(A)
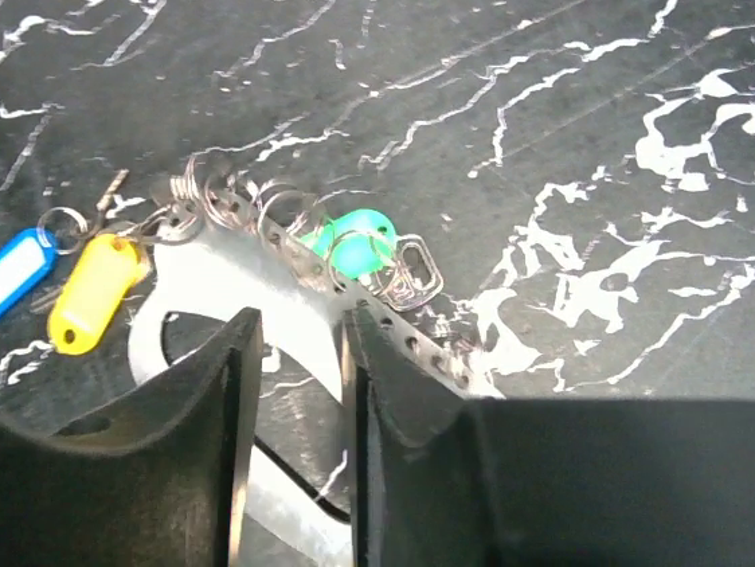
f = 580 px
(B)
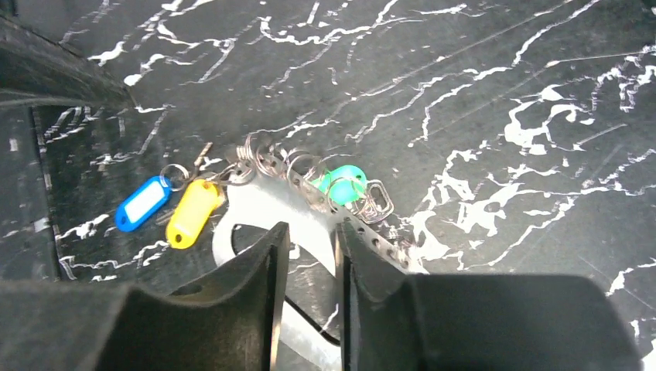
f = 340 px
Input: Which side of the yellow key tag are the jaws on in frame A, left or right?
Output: right
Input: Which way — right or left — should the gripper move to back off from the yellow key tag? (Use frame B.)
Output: right
